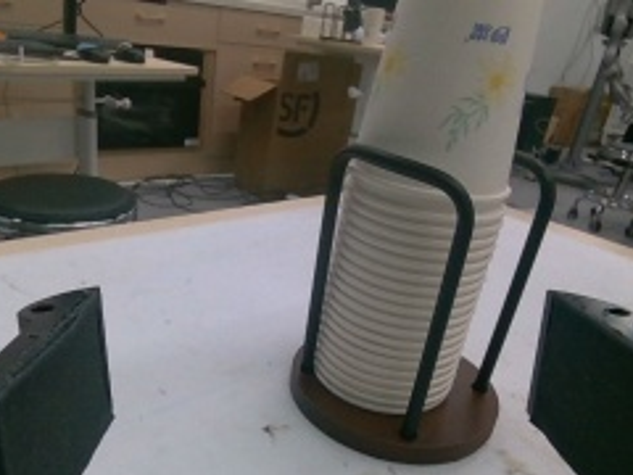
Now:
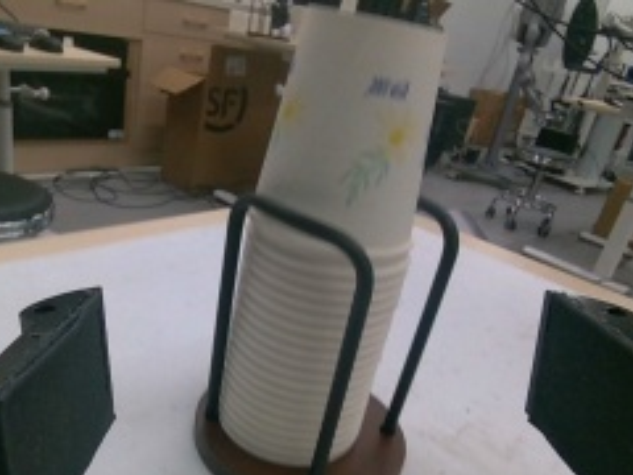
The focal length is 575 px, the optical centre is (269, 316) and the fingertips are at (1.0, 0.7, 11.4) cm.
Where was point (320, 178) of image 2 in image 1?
[420, 125]
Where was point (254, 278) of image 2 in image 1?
[353, 228]
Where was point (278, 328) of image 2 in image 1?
[377, 275]
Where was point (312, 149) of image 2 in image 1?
[412, 97]
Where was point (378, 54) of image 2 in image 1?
[480, 7]
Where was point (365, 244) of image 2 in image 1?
[466, 185]
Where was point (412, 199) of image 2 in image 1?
[511, 145]
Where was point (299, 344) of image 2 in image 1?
[397, 290]
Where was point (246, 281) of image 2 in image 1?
[345, 232]
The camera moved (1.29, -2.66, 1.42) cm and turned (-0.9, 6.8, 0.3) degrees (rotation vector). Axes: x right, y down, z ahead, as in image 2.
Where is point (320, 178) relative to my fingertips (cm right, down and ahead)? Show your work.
Same point in image 1: (420, 125)
Lens distortion: small
Corrected for the turn = (420, 125) rotated by (0.9, -6.8, -0.3) degrees = (349, 119)
Parallax in y = 119 − 178 = -59 px
Pixels from centre = 119 − 316 = -197 px
Depth = (focal length × move down − pixels from centre × move ahead) ÷ parallax = (575 × (-2.66) − (-197) × 1.42) ÷ (-59) = (-1529.5 − (-279.74)) ÷ (-59) = -1249.76 ÷ (-59) = 21.2 cm
Right of the camera = (x − centre x) × depth ÷ focal length = (320 − 269) × 21.2 ÷ 575 = 1.9 cm
Down from the camera = (y − centre y) × depth ÷ focal length = (178 − 316) × 21.2 ÷ 575 = -5.1 cm
From the fingertips = (right, down, depth) − fingertips = (1.9, -5.1, 21.2) − (1.0, 0.7, 11.4) = (0.9, -5.8, 9.8) cm
Between the fingers? no
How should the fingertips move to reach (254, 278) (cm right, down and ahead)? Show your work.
Same point in image 1: (353, 228)
Lens distortion: small
Corrected for the turn = (353, 228) rotated by (0.9, -6.8, -0.3) degrees = (284, 219)
Parallax in y = 219 − 278 = -59 px
Pixels from centre = 219 − 316 = -97 px
Depth = (focal length × move down − pixels from centre × move ahead) ÷ parallax = (575 × (-2.66) − (-97) × 1.42) ÷ (-59) = (-1529.5 − (-137.74)) ÷ (-59) = -1391.76 ÷ (-59) = 23.6 cm
Right of the camera = (x − centre x) × depth ÷ focal length = (254 − 269) × 23.6 ÷ 575 = -0.6 cm
Down from the camera = (y − centre y) × depth ÷ focal length = (278 − 316) × 23.6 ÷ 575 = -1.6 cm
From the fingertips = (right, down, depth) − fingertips = (-0.6, -1.6, 23.6) − (1.0, 0.7, 11.4) = (-1.6, -2.3, 12.2) cm
Between the fingers? no
